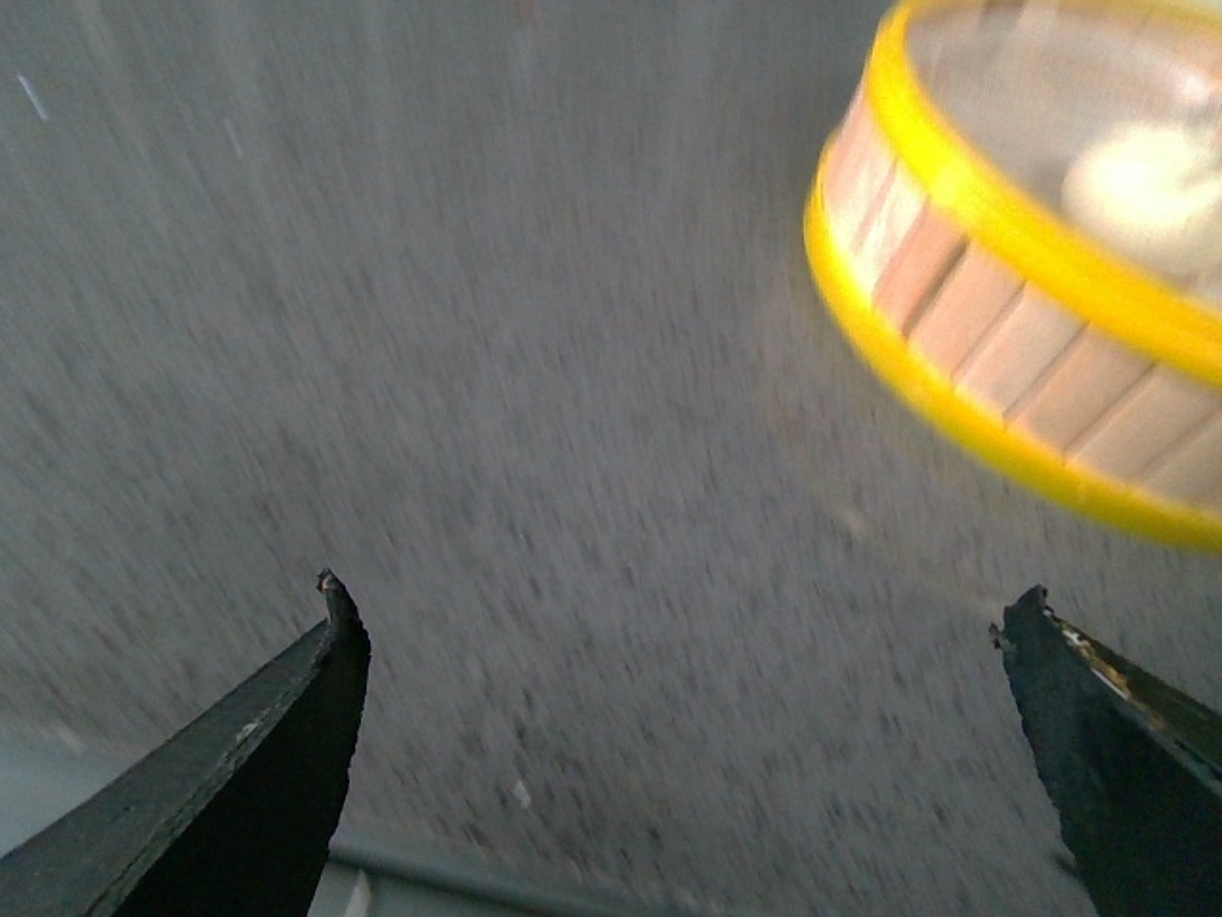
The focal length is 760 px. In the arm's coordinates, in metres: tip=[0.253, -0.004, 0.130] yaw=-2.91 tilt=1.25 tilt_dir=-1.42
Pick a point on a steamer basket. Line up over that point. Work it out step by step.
Steamer basket: pixel (1066, 362)
Where the gripper would land: (554, 804)
Error right in the image ≈ 0.112 m
Error up in the image ≈ 0.098 m
Image right, in the arm's axes = (cos(yaw), sin(yaw)) = (cos(-2.91), sin(-2.91)) = (-0.973, -0.230)
Image up, in the arm's axes = (-sin(yaw), cos(yaw)) = (0.230, -0.973)
Move = error right × image right + error up × image up = 0.112 × (-0.973, -0.230) + 0.098 × (0.230, -0.973) = (-0.086, -0.121) m
Target = tip + move = (0.253, -0.004) + (-0.086, -0.121) = (0.167, -0.125) m
Length of the move = √((-0.086)² + (-0.121)²) = 0.148 m
Already lined up (within 0.02 m)? 0.148 ≥ 0.02, so no
